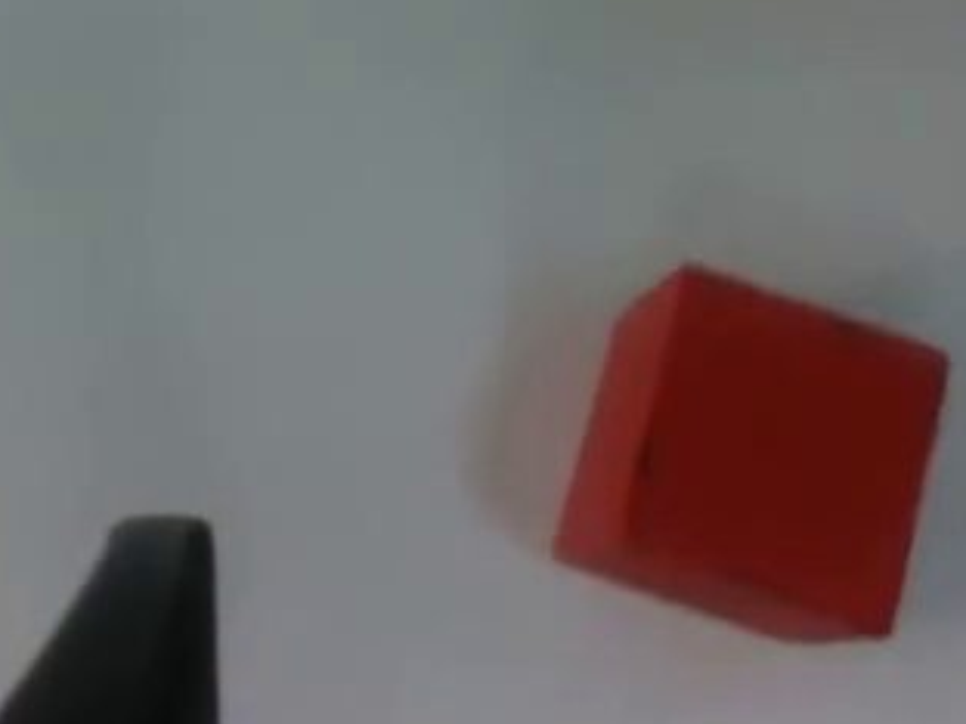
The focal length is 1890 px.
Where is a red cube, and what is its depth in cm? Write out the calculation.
Position in the image: (757, 450)
Opposite edges: (588, 409), (922, 505)
Apparent span = √((922 - 588)² + (505 - 409)²) = 348 px
Physical span ≈ 6.3 cm
Distance from the camera = focal length · physical span / apparent span = 1890 · 6.3 / 348 = 34.2 cm
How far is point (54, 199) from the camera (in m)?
0.374
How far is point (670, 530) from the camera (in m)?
0.313
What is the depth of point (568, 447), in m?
0.365
